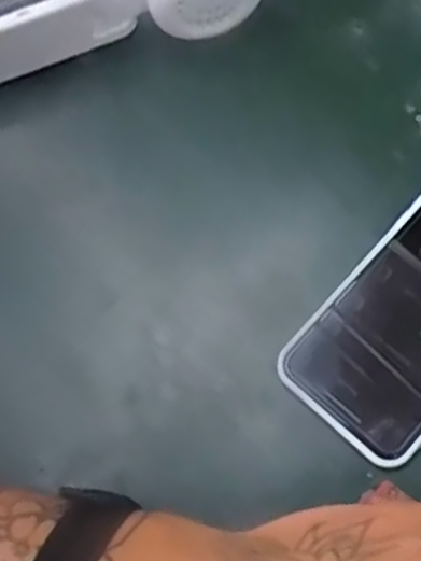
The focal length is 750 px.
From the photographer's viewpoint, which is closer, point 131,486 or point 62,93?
point 131,486

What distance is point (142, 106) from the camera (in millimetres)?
382

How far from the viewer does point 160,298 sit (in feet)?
1.185

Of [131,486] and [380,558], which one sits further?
[131,486]

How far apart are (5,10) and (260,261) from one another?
166mm

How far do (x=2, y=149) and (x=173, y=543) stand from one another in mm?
224

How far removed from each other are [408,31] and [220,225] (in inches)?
5.54

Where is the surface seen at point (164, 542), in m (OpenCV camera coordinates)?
(-0.016, 0.092, 0.265)

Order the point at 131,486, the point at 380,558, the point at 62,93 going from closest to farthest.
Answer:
1. the point at 380,558
2. the point at 131,486
3. the point at 62,93

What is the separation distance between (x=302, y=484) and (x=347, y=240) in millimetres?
114

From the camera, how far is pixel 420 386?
1.064 ft

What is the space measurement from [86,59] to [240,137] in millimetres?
93

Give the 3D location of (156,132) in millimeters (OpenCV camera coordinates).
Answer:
(-26, -73, 376)

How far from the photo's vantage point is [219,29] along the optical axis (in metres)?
0.379

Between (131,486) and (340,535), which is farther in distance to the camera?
(131,486)

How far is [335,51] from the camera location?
376 mm

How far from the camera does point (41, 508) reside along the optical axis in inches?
10.88

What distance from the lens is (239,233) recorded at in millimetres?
360

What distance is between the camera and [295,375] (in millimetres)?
333

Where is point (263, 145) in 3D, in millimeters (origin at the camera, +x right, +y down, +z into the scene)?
(26, -66, 366)

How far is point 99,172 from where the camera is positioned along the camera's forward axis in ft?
1.257

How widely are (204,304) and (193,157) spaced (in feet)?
0.239

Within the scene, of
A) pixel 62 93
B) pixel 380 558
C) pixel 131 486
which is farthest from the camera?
pixel 62 93
